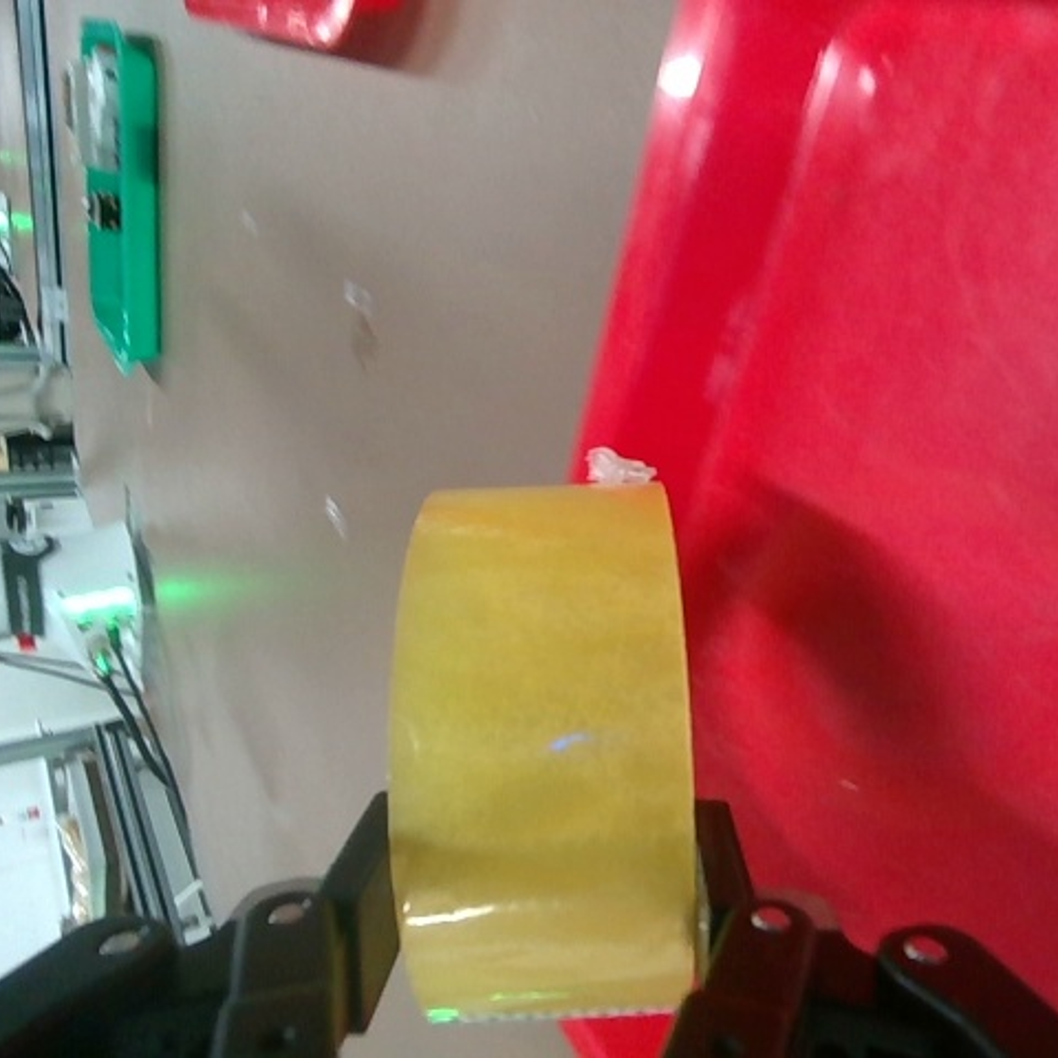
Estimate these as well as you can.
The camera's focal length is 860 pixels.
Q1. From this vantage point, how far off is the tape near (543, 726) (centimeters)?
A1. Depth: 12.8 cm.

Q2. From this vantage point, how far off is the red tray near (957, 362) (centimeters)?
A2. Depth: 17.9 cm.

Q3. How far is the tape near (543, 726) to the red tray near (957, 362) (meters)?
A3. Around 0.117 m, point to point.

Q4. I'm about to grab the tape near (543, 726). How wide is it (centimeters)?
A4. 4.5 cm

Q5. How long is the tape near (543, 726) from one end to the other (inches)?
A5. around 3.5 in

